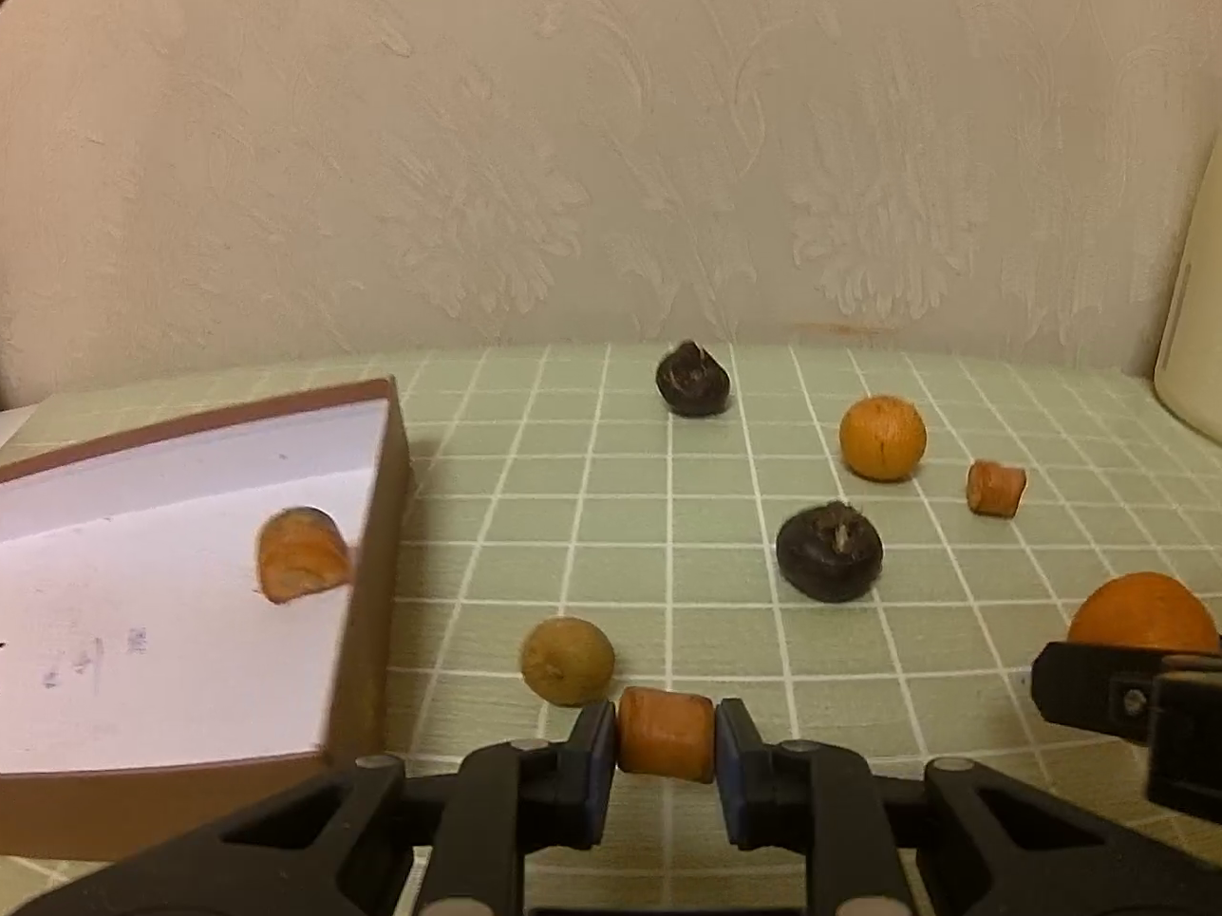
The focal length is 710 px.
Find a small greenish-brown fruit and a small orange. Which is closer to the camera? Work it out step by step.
Small greenish-brown fruit: pixel (567, 659), depth ≈ 19.8 cm
Small orange: pixel (882, 438), depth ≈ 29.5 cm
Depths: 19.8 < 29.5
Closer to the camera: small greenish-brown fruit
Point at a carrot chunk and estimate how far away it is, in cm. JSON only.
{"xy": [303, 554], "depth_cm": 23.0}
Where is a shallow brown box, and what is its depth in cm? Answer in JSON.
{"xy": [372, 512], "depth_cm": 21.9}
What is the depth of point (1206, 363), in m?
0.355
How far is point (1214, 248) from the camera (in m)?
0.324
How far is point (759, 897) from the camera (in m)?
0.159
